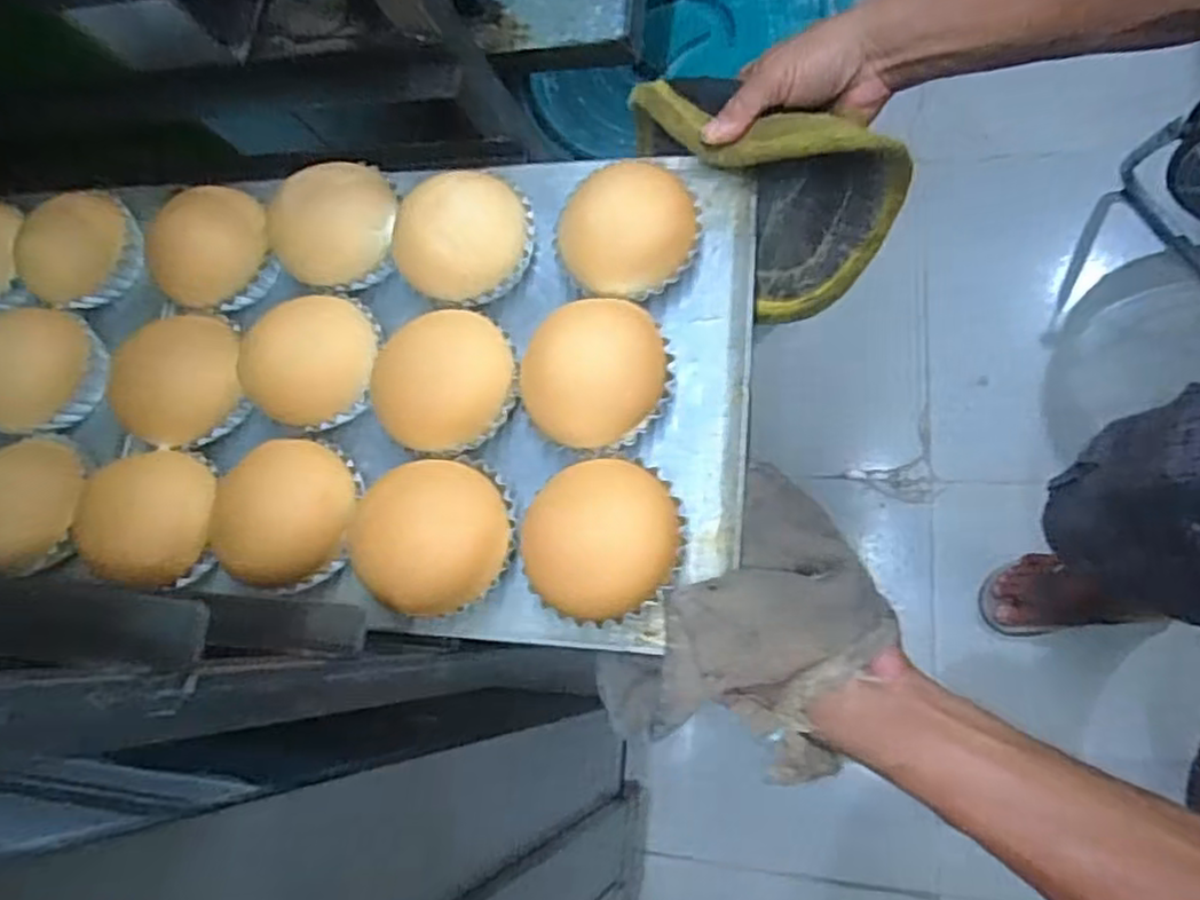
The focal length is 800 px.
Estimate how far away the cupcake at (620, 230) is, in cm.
52.2
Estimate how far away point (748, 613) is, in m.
0.405
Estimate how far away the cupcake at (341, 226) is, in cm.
56.8
